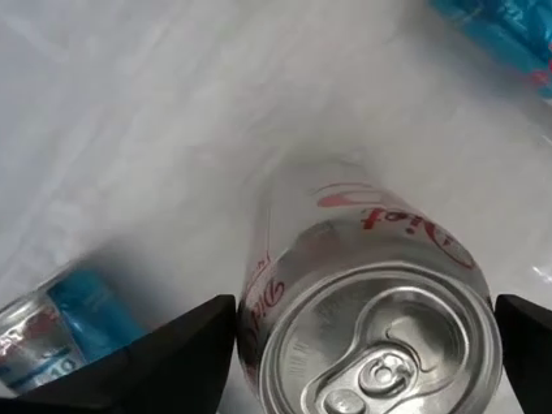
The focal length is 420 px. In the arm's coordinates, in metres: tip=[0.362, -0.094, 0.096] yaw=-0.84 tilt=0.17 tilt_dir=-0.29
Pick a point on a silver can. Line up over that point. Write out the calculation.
Silver can: pixel (369, 343)
Where the gripper would land: (361, 312)
Offset right in the image ~ -0.004 m
Offset up in the image ~ 0.003 m
Image right, in the arm's axes = (cos(yaw), sin(yaw)) = (cos(-0.84), sin(-0.84)) = (0.667, -0.745)
Image up, in the arm's axes = (-sin(yaw), cos(yaw)) = (0.745, 0.667)
Move = offset right * image right + offset up * image up = -0.004 * (0.667, -0.745) + 0.003 * (0.745, 0.667) = (0.000, 0.005) m
New position = tip + move = (0.362, -0.094) + (0.000, 0.005) = (0.362, -0.089) m
Distance to move = sqrt(0.000**2 + 0.005**2) = 0.005 m
Lined up already (within 0.02 m)? 0.005 < 0.02, so yes
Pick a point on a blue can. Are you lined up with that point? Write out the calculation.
Blue can: pixel (65, 324)
Where the gripper would land: (361, 312)
Offset right in the image ~ -0.100 m
Offset up in the image ~ -0.026 m
Image right, in the arm's axes = (cos(yaw), sin(yaw)) = (cos(-0.84), sin(-0.84)) = (0.667, -0.745)
Image up, in the arm's axes = (-sin(yaw), cos(yaw)) = (0.745, 0.667)
Move = offset right * image right + offset up * image up = -0.100 * (0.667, -0.745) + (-0.026) * (0.745, 0.667) = (-0.086, 0.057) m
New position = tip + move = (0.362, -0.094) + (-0.086, 0.057) = (0.276, -0.037) m
Distance to move = sqrt((-0.086)**2 + 0.057**2) = 0.103 m
Lined up (within 0.02 m)? 0.103 >= 0.02, so no
